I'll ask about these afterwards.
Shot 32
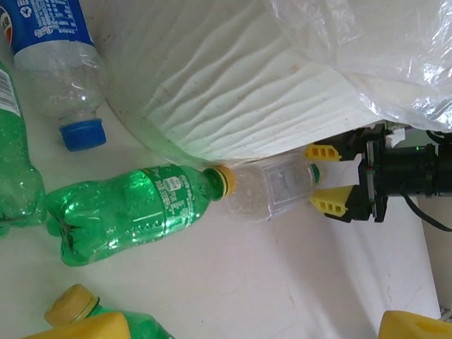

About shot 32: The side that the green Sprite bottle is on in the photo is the left.
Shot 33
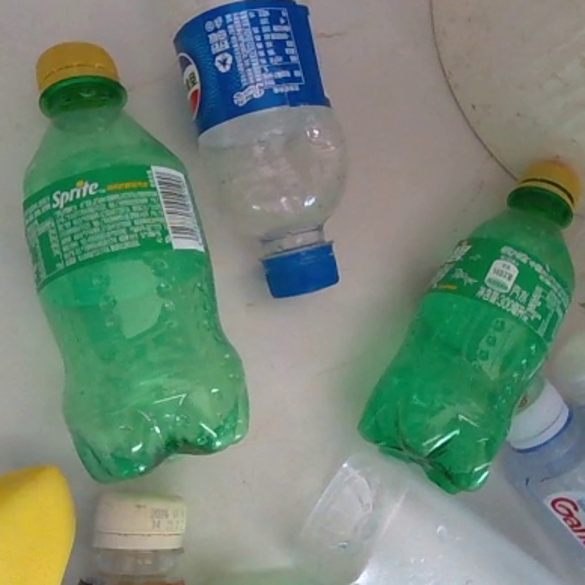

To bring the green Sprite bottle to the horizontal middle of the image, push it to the right.
